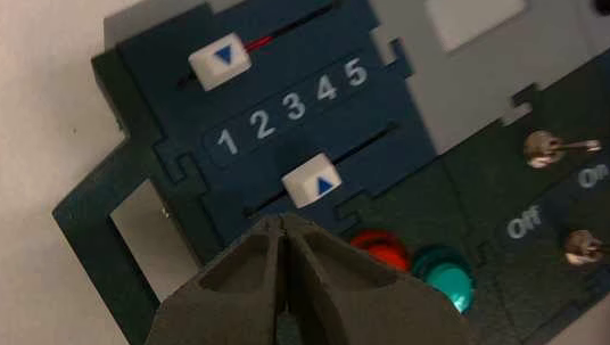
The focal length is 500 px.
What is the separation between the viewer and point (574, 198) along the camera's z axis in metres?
0.250

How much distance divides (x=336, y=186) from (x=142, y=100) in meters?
0.077

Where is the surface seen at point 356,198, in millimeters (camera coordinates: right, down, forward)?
(20, 10, 205)

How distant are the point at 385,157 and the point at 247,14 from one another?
8.1 centimetres

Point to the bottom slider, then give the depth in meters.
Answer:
[312, 183], 0.182 meters

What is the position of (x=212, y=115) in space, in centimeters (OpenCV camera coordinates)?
(-3.5, -2.1, 18.0)

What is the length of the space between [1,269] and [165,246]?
3.22 inches

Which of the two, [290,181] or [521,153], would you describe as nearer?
[290,181]

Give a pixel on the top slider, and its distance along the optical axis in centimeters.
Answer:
[219,59], 16.4 centimeters

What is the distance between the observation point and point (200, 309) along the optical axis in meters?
0.082

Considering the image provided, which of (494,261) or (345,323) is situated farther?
(494,261)

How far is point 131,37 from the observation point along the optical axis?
166mm

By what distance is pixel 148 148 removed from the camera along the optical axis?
0.172 metres

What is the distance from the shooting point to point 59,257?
0.796ft

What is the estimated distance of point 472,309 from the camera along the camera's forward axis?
232 mm

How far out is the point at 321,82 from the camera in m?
0.195

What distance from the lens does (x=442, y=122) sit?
0.718ft

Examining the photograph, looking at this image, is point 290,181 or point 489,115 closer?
point 290,181

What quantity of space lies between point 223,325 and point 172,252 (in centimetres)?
19.1
